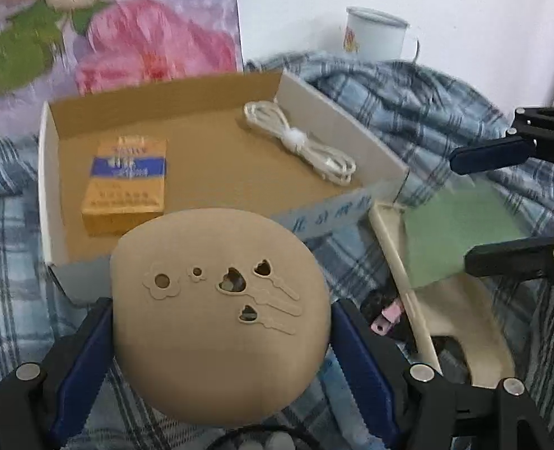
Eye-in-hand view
camera depth of the spot at (133, 21) (centimetres)	28.5
depth of the spot at (16, 149) (centimetres)	23.2
distance the spot at (16, 149) to the spot at (179, 177) (centimetres)	15.5
the spot at (121, 434) depth estimate (centimetres)	12.1
depth at the spot at (164, 437) (centimetres)	13.2
less depth (the spot at (501, 81) vs the spot at (275, 7))	spot at (275, 7)
real distance the spot at (501, 81) to the spot at (133, 21) (centimetres)	148.7
the spot at (179, 177) z distance from camera (centimetres)	25.3
